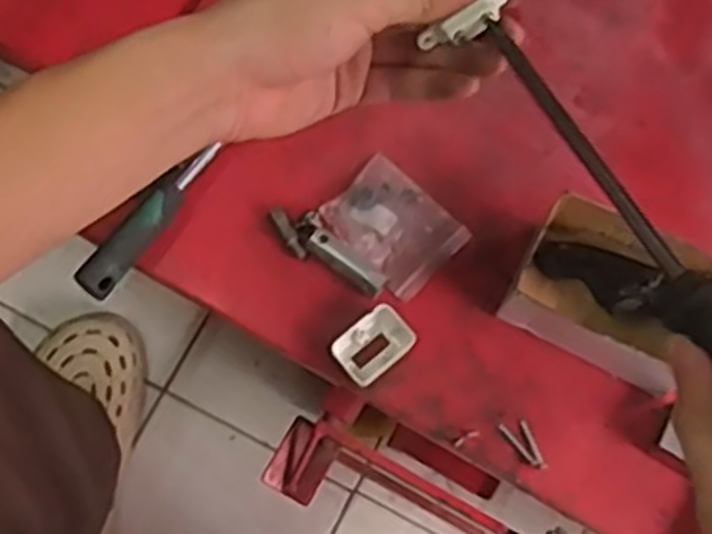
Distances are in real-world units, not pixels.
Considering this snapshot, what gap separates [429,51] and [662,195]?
0.396m

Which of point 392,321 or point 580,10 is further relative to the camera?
point 580,10

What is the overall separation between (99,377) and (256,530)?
0.195 meters

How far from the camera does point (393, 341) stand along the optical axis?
0.666 m

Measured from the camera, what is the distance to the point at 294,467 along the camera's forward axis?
2.305 feet

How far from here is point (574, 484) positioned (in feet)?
2.135

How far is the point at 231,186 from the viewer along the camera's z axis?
0.704 m

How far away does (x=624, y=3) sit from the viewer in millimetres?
764

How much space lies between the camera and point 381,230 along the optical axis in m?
0.694

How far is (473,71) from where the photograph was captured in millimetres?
380

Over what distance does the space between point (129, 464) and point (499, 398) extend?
0.354 m

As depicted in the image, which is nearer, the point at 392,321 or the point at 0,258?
the point at 0,258

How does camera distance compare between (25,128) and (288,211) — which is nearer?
(25,128)

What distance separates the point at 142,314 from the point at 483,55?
55.6 centimetres

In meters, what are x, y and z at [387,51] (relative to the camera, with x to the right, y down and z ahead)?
(0.014, -0.099, 0.406)

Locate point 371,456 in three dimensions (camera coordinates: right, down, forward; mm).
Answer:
(12, 146, 692)

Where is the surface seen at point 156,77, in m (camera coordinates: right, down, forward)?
(-0.076, -0.072, 0.333)

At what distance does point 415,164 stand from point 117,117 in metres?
0.431

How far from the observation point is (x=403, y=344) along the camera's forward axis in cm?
66.1

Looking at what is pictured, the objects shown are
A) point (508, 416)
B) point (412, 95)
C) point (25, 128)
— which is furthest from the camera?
point (508, 416)

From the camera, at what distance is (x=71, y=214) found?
0.331 metres

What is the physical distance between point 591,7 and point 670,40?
7.1 cm

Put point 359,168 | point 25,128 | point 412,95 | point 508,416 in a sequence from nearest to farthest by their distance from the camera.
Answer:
1. point 25,128
2. point 412,95
3. point 508,416
4. point 359,168
